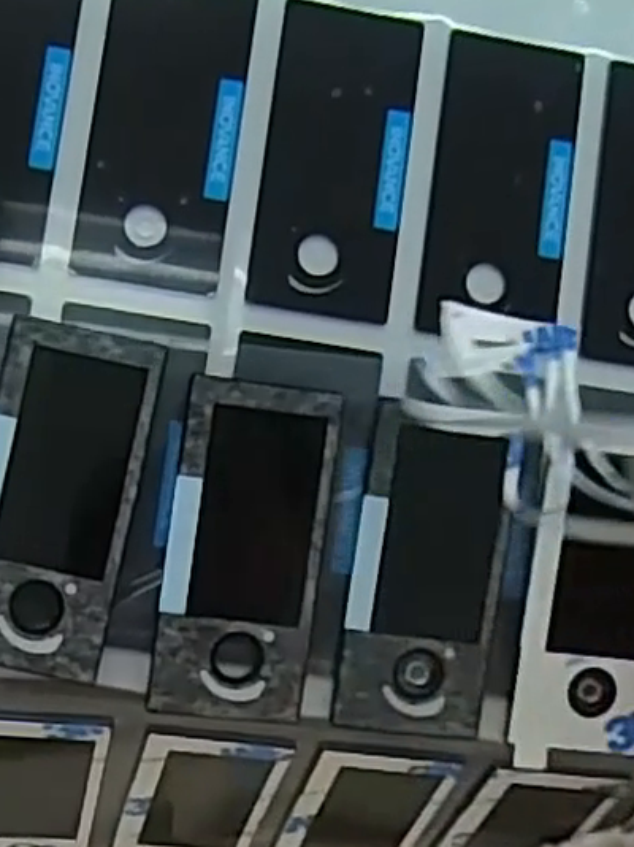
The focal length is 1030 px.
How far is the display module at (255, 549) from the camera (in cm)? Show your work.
Edge pixels: (270, 386), (221, 717)
Physical size ~ 5.8 cm
Size in the image = sqrt((270 - 221)**2 + (717 - 386)**2) = 335 px
Depth = focal length * physical size / size in the image = 1030 * 5.8 / 335 = 17.8 cm
